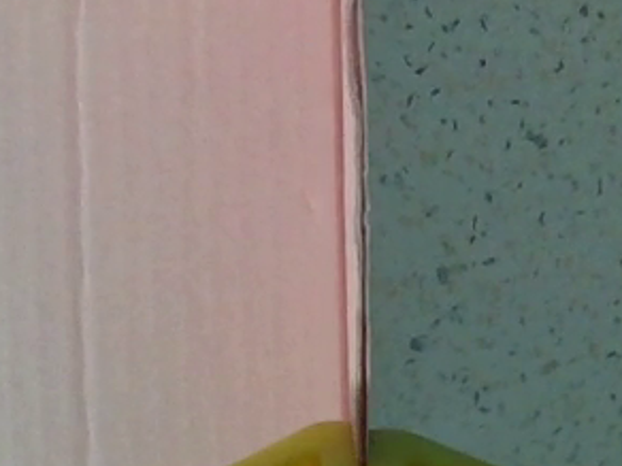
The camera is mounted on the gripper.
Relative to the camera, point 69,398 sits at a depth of 14 centimeters.
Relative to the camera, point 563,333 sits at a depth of 22 centimeters.
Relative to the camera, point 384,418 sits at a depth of 19 centimeters.
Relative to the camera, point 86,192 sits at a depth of 14 centimeters.
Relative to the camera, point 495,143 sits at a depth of 20 centimeters.
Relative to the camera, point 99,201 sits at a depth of 14 centimeters.
